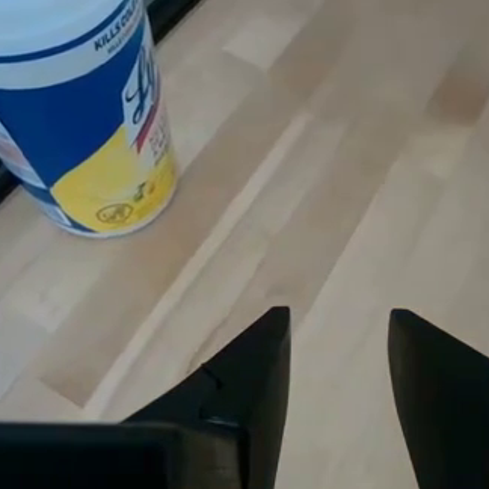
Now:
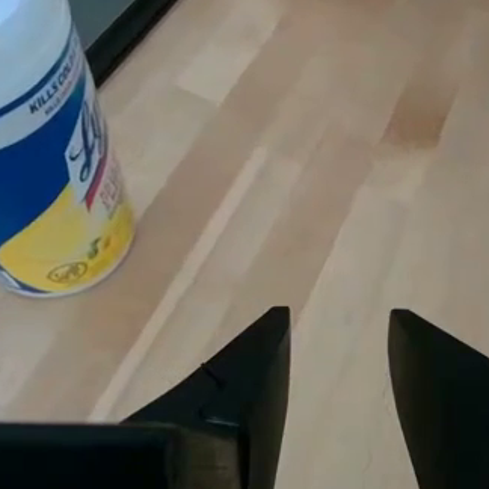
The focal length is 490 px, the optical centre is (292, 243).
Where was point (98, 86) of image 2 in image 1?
[155, 43]
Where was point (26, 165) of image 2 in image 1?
[87, 100]
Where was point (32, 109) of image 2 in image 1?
[96, 46]
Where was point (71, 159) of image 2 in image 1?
[127, 99]
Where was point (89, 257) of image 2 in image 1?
[135, 200]
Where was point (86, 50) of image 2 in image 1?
[147, 5]
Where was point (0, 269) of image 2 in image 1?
[55, 205]
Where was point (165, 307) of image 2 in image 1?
[201, 255]
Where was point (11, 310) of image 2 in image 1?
[61, 246]
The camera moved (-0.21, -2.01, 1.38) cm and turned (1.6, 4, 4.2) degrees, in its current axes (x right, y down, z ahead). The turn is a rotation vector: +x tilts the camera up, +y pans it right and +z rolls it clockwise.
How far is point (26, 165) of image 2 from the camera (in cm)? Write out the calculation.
Same point in image 1: (87, 100)
Lens distortion: small
Without the rotation = (87, 100) rotated by (-1.6, -4, -4.2) degrees = (37, 127)
Disparity in y = 127 - 165 = -38 px
Pixels from centre = 127 - 243 = -116 px
Depth = (focal length * move down - pixels from centre * move ahead) / disparity = (490 * (-2.01) - (-116) * 1.38) / (-38) = (-984.9 - (-160.08)) / (-38) = -824.82 / (-38) = 21.7 cm
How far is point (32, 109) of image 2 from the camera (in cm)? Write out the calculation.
Same point in image 1: (96, 46)
Lens distortion: small
Without the rotation = (96, 46) rotated by (-1.6, -4, -4.2) degrees = (44, 72)
Disparity in y = 72 - 109 = -37 px
Pixels from centre = 72 - 243 = -171 px
Depth = (focal length * move down - pixels from centre * move ahead) / disparity = (490 * (-2.01) - (-171) * 1.38) / (-37) = (-984.9 - (-235.98)) / (-37) = -748.92 / (-37) = 20.2 cm
